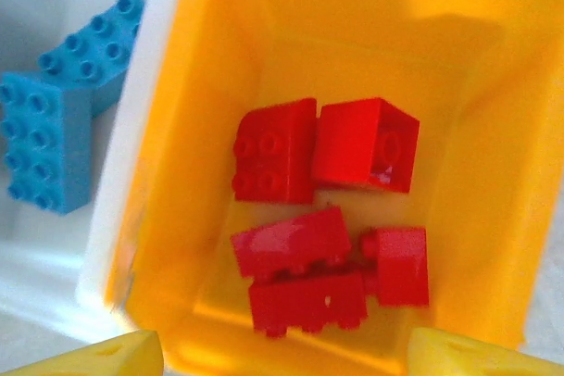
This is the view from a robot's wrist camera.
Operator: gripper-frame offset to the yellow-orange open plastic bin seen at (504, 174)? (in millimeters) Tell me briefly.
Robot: Go 70 mm right, 33 mm up and 39 mm forward.
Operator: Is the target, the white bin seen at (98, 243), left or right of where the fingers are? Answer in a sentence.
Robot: With respect to the fingers, the white bin seen at (98, 243) is located on the left.
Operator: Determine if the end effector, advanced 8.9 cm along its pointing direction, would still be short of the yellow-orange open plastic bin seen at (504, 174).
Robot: No.
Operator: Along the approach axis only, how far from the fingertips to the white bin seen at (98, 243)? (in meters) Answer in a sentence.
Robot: The along-axis distance from the fingertips to the white bin seen at (98, 243) works out to 0.031 m.
